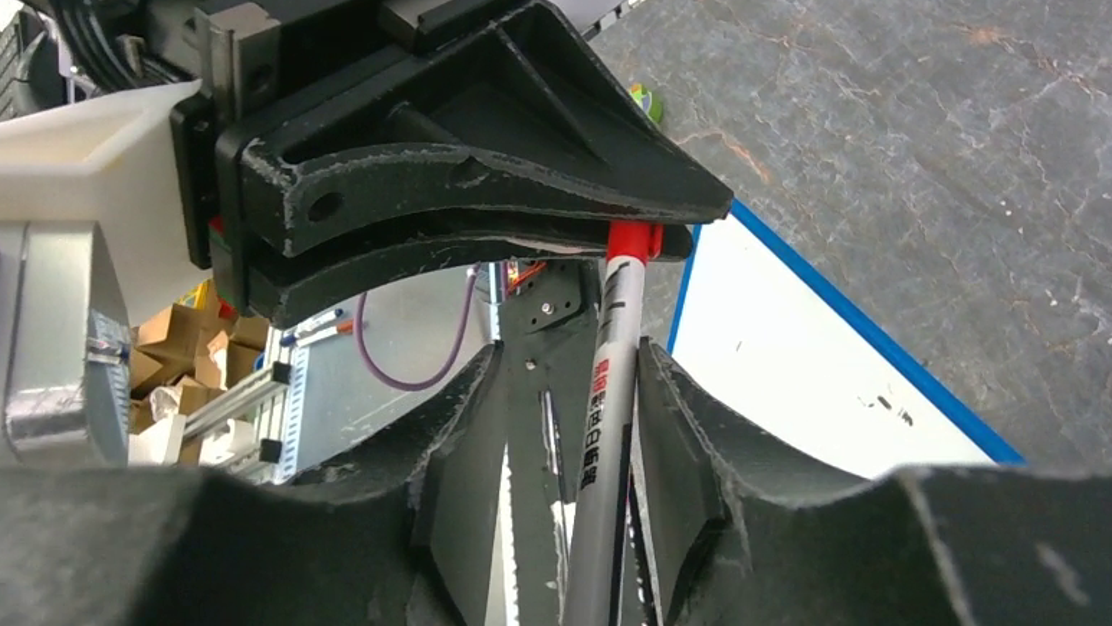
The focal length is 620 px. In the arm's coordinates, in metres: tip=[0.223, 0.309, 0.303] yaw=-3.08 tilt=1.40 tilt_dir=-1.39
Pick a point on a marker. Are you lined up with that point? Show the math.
Marker: pixel (635, 239)
Where the gripper would land if it went straight down: (873, 501)
Error right in the picture ≈ 0.012 m (measured in the arm's xy plane; from this camera angle, the point appears left of the landing spot)
Error up in the picture ≈ 0.033 m
Picture right, in the arm's axes = (cos(yaw), sin(yaw)) = (cos(-3.08), sin(-3.08)) = (-0.998, -0.062)
Picture up, in the arm's axes = (-sin(yaw), cos(yaw)) = (0.062, -0.998)
Move = error right × picture right + error up × picture up = 0.012 × (-0.998, -0.062) + 0.033 × (0.062, -0.998) = (-0.010, -0.034) m
Target = tip + move = (0.223, 0.309) + (-0.010, -0.034) = (0.213, 0.275) m
Length of the move = √((-0.010)² + (-0.034)²) = 0.035 m
Lined up (within 0.02 m)? 0.035 ≥ 0.02, so no
